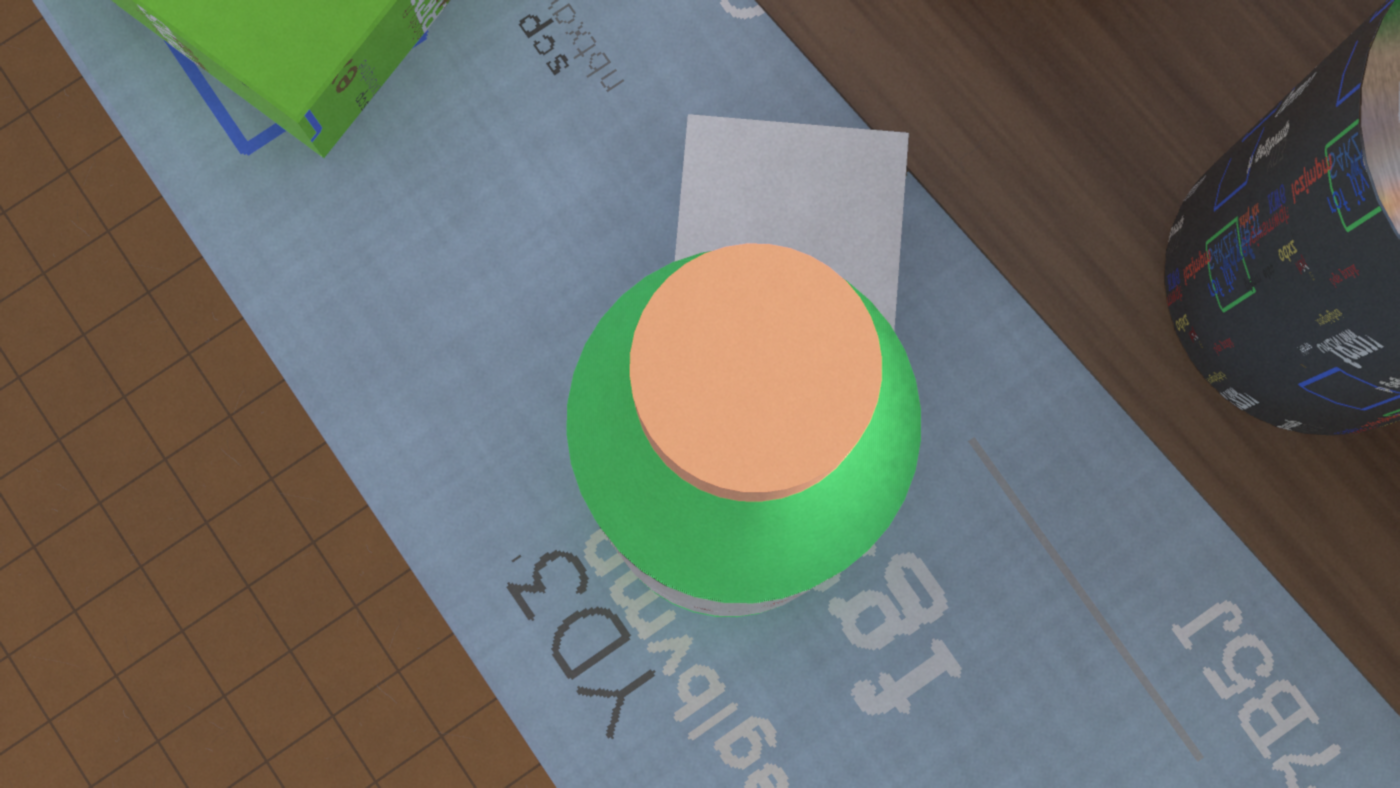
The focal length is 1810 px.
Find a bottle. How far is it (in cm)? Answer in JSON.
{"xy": [743, 427], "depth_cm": 21.5}
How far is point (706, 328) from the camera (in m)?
0.216
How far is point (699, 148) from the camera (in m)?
0.367
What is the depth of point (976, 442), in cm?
38.3
